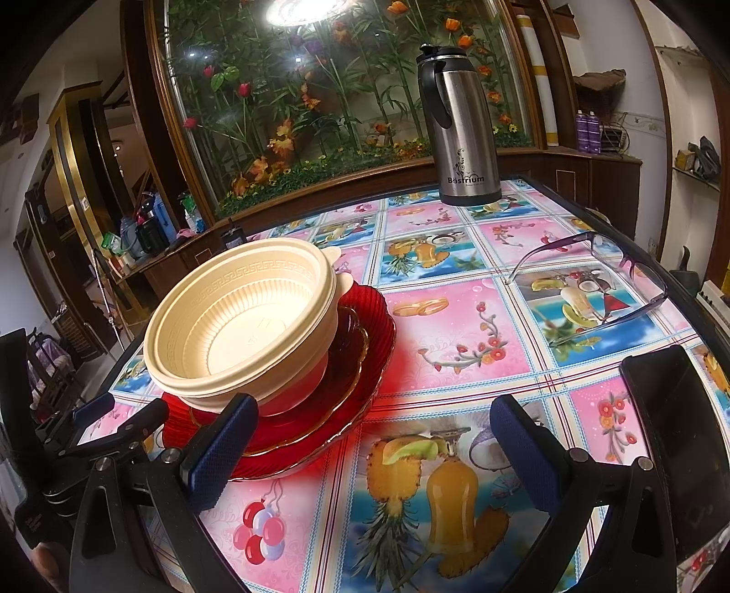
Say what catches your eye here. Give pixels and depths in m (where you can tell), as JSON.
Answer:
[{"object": "steel thermos jug", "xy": [461, 128], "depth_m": 0.384}, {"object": "bowls", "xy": [237, 319], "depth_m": 0.219}, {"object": "black phone", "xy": [675, 452]}]

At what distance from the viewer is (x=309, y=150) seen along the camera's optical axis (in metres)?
1.197

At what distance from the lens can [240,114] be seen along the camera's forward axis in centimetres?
105.2

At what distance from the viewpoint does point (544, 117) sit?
39.25 inches

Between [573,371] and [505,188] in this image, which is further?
[505,188]

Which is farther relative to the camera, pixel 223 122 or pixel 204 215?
pixel 204 215

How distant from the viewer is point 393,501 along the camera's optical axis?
134mm

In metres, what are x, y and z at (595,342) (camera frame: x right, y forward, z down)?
(0.180, 0.174, 0.023)

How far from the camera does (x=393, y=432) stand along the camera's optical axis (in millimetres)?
173

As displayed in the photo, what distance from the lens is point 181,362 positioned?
0.170 metres

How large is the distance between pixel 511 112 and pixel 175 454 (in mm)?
1572

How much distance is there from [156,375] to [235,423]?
97 millimetres

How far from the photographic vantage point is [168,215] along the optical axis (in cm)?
131.1

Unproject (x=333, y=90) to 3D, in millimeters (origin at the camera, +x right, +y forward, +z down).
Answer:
(-182, 996, -1046)

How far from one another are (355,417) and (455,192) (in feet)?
1.529

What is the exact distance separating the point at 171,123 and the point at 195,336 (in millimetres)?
1632

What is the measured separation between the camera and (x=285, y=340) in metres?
0.134

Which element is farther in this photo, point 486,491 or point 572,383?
point 572,383
